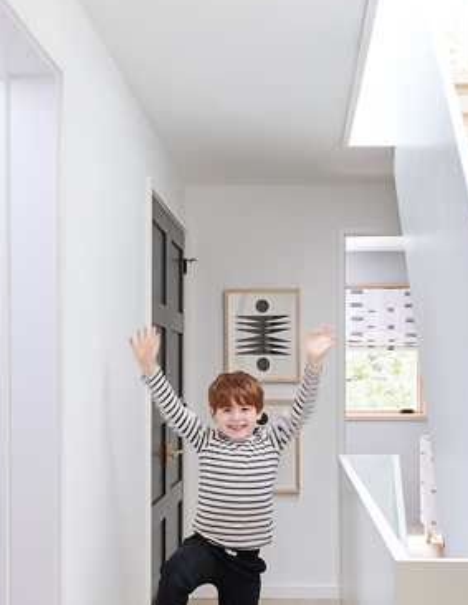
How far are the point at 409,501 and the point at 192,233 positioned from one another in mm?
3962

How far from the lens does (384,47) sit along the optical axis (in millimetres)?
4644

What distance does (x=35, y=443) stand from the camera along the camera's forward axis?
8.93 ft

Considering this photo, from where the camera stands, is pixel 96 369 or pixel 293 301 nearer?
pixel 96 369

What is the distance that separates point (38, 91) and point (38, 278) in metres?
0.52

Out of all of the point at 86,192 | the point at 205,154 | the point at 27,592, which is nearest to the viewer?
the point at 27,592

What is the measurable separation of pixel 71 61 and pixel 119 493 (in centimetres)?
151

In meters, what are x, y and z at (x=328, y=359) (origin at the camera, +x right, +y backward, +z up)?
(0.56, -5.84, -0.34)

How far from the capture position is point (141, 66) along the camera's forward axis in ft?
12.5

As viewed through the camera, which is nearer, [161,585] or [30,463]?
[30,463]

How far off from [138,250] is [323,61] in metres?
1.08

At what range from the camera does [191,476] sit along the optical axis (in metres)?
5.83

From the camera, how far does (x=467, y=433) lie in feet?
8.91

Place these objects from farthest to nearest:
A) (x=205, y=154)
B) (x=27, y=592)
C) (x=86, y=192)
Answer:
(x=205, y=154), (x=86, y=192), (x=27, y=592)

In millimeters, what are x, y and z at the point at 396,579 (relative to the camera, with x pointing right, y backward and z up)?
(309, -1832, -531)

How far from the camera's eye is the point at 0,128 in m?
2.83

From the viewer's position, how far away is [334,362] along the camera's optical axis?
5811 mm

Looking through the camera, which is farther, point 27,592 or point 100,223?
point 100,223

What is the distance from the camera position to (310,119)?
4.50 m

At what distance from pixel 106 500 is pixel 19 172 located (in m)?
1.18

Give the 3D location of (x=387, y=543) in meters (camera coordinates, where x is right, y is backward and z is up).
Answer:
(0.33, -2.04, -0.51)

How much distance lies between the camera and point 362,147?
4968 millimetres

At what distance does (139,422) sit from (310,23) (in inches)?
66.2
